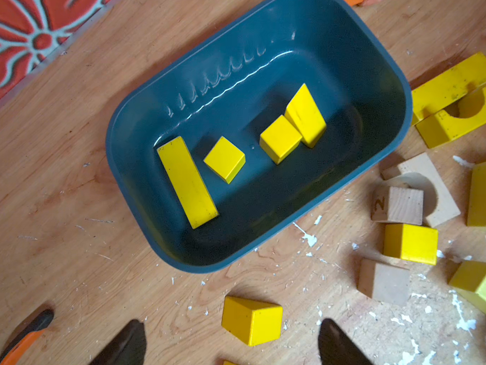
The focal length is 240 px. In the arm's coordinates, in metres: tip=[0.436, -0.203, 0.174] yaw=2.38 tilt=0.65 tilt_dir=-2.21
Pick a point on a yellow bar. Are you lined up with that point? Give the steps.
Yellow bar: at (196, 201)
Spot straight below the gripper: (243, 275)
Gap right in the picture: about -0.046 m
Gap up in the picture: about 0.070 m
Picture right, in the arm's axes = (cos(yaw), sin(yaw)) = (cos(2.38), sin(2.38)) = (-0.724, 0.690)
Picture up, in the arm's axes = (-sin(yaw), cos(yaw)) = (-0.690, -0.724)
Move = gap right * picture right + gap up * picture up = -0.046 * (-0.724, 0.690) + 0.070 * (-0.690, -0.724) = (-0.015, -0.082) m
New position = tip + move = (0.436, -0.203) + (-0.015, -0.082) = (0.421, -0.285) m
Length of the move = sqrt((-0.015)^2 + (-0.082)^2) = 0.083 m
Lined up (within 0.02 m)? 0.083 >= 0.02, so no
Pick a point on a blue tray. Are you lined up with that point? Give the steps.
Blue tray: at (300, 38)
Spot straight below the gripper: (243, 275)
Gap right in the picture: about 0.065 m
Gap up in the picture: about 0.233 m
Picture right, in the arm's axes = (cos(yaw), sin(yaw)) = (cos(2.38), sin(2.38)) = (-0.724, 0.690)
Picture up, in the arm's axes = (-sin(yaw), cos(yaw)) = (-0.690, -0.724)
Move = gap right * picture right + gap up * picture up = 0.065 * (-0.724, 0.690) + 0.233 * (-0.690, -0.724) = (-0.208, -0.124) m
New position = tip + move = (0.436, -0.203) + (-0.208, -0.124) = (0.228, -0.327) m
Length of the move = sqrt((-0.208)^2 + (-0.124)^2) = 0.242 m
Lined up (within 0.02 m)? 0.242 >= 0.02, so no
